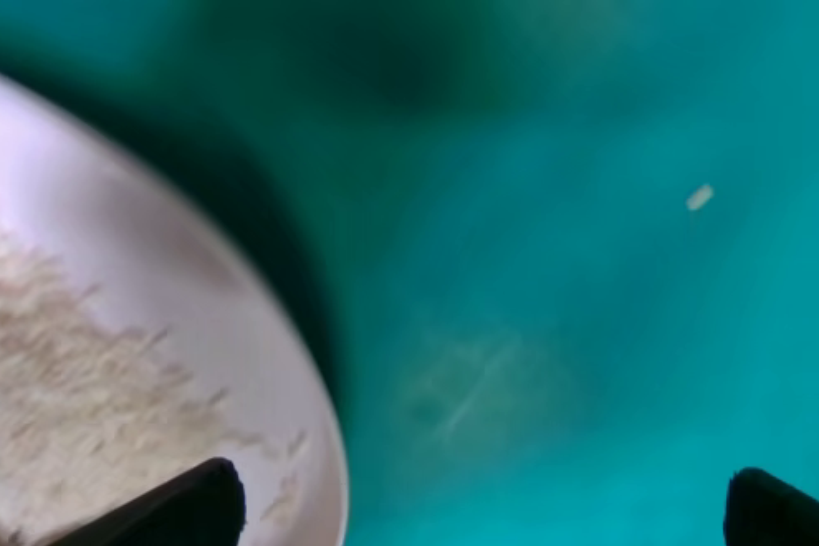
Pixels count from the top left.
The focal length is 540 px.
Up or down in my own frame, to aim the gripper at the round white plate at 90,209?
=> up
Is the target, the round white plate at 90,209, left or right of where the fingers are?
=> left
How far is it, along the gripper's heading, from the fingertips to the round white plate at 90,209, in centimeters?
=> 3.1
